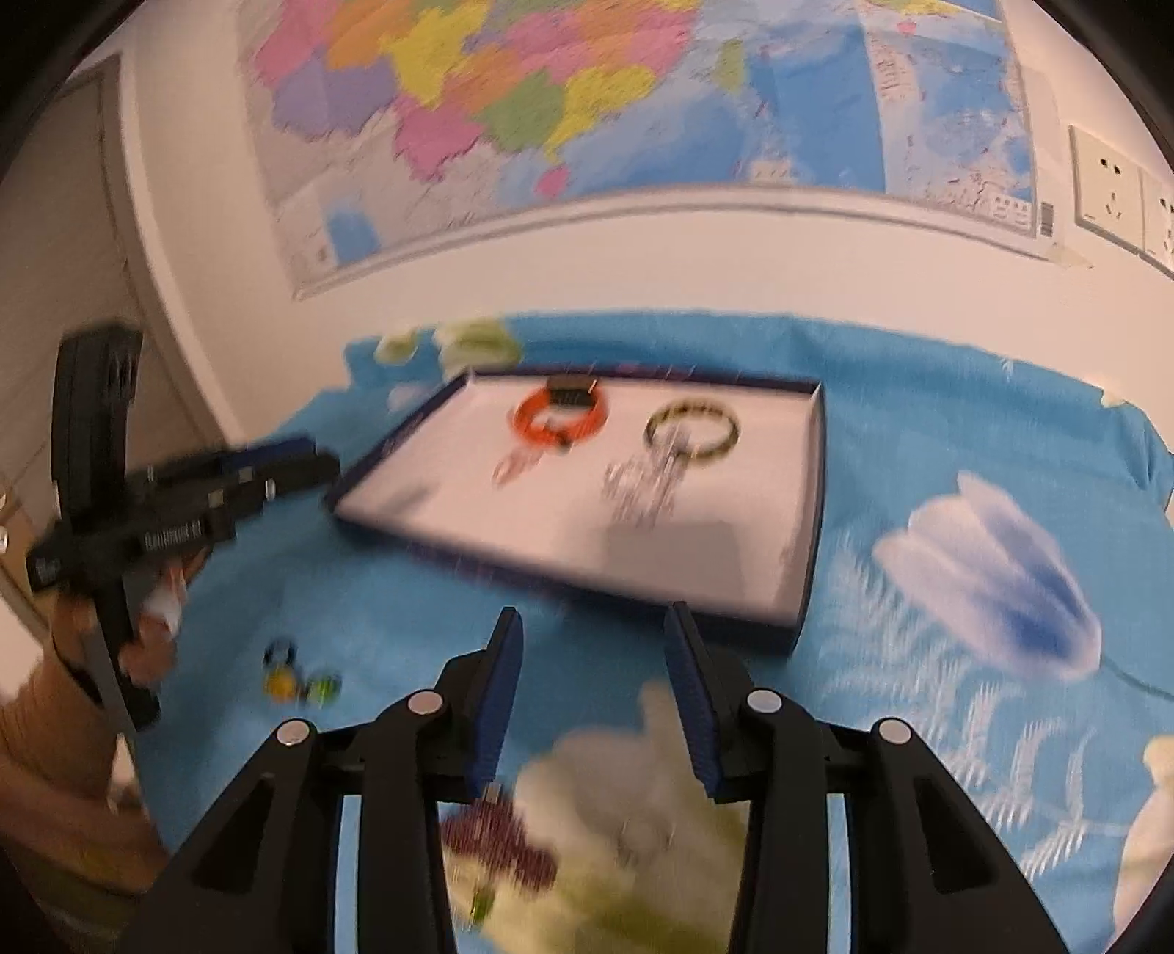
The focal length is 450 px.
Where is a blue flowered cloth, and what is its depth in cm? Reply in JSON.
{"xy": [935, 544], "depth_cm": 18.4}
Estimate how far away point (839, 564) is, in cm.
19.5
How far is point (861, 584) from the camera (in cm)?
18.3
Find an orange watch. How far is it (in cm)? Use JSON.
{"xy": [564, 389], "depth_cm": 33.3}
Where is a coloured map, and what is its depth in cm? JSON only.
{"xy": [434, 150], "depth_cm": 33.1}
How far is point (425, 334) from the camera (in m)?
0.491
